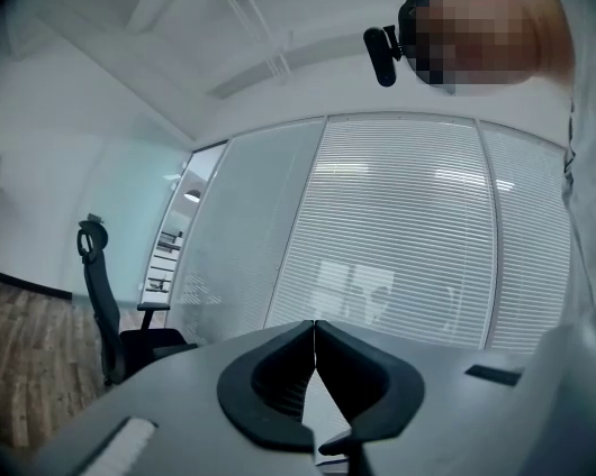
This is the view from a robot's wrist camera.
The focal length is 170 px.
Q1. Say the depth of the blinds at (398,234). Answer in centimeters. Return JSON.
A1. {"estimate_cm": 74.8}

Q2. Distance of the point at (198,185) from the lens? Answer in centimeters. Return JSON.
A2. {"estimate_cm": 243.7}

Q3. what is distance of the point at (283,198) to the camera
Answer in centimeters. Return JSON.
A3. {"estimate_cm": 112.1}

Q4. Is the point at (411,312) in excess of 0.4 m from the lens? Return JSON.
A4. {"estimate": true}

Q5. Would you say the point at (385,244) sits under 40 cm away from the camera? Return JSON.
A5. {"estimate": false}

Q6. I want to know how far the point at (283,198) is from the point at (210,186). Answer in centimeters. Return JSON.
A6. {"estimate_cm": 96.3}

